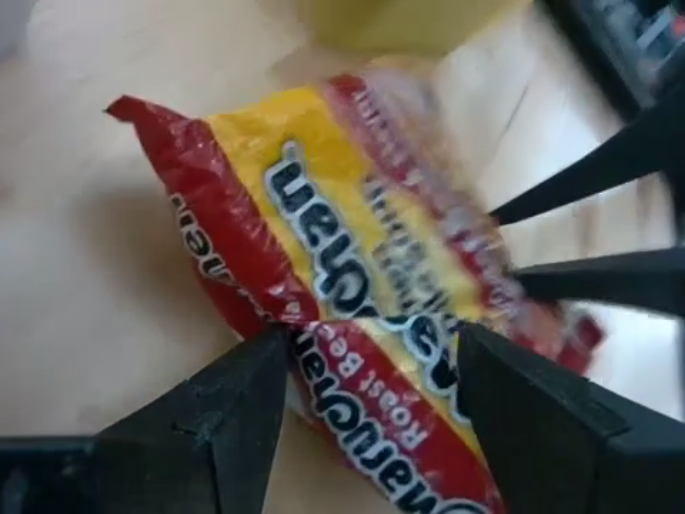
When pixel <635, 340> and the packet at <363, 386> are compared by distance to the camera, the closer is the packet at <363, 386>.
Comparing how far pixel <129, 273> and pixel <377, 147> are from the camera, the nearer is pixel <129, 273>.
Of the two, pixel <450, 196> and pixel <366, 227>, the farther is pixel <450, 196>.
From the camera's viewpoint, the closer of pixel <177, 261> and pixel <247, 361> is pixel <247, 361>.
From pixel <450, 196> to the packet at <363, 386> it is 6.8 cm.
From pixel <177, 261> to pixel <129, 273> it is 1.2 cm.
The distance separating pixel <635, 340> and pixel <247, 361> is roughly 24.9 cm.
